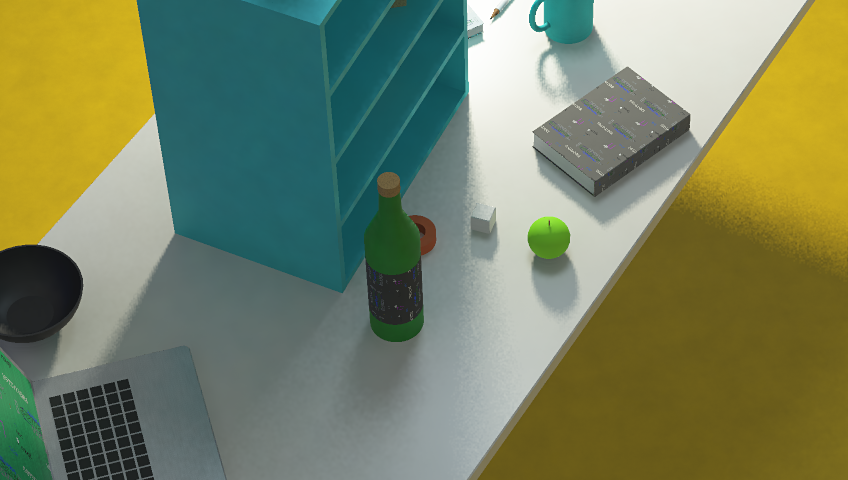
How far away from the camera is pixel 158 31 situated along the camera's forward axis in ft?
10.852

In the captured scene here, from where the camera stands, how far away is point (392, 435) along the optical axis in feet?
11.174

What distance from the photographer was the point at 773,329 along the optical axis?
172.30 inches

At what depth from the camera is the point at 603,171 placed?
11.984ft

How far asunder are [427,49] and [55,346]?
691 mm

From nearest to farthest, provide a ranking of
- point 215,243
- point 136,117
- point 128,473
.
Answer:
point 128,473 → point 215,243 → point 136,117

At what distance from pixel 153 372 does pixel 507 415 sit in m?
0.494

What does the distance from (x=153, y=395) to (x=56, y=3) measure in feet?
5.515

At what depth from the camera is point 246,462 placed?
11.103 ft

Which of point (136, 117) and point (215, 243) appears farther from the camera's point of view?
point (136, 117)

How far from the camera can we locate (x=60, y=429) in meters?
3.412

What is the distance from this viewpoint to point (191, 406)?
3432 millimetres

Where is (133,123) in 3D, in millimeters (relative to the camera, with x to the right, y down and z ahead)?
(-548, -220, 4731)

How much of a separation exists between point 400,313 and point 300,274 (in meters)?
0.195

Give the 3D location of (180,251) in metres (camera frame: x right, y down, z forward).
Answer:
(-0.352, 0.017, 3.624)

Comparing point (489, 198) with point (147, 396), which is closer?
point (147, 396)

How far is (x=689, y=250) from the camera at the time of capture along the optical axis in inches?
176.98
